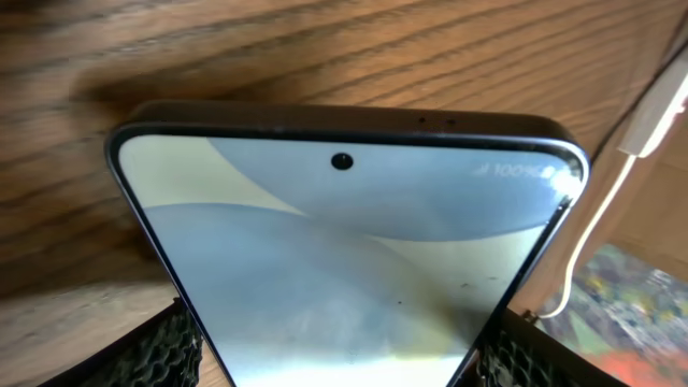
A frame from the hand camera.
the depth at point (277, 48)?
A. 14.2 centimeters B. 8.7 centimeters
B
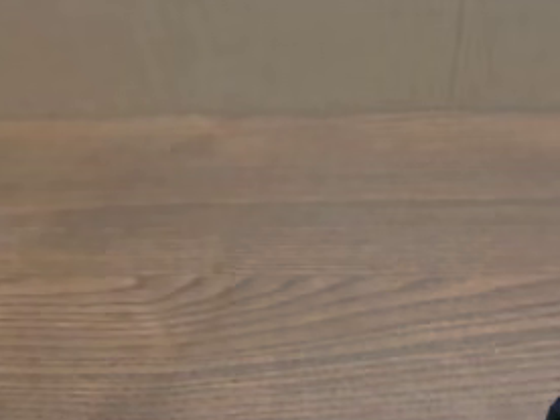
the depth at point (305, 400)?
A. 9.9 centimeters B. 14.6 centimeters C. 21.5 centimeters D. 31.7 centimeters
D
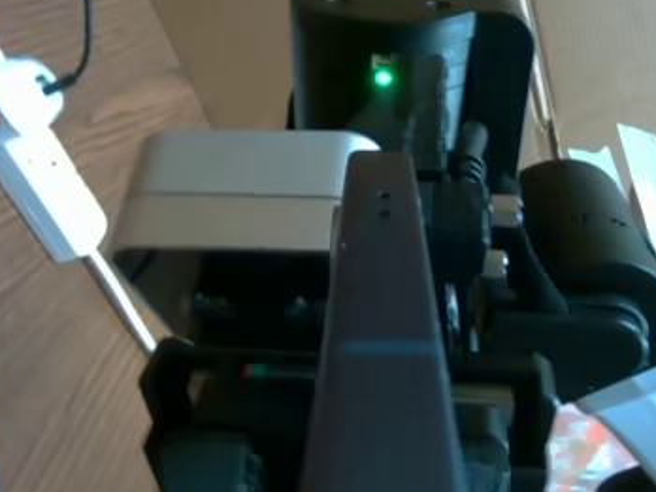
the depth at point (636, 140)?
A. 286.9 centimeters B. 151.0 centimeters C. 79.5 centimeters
C
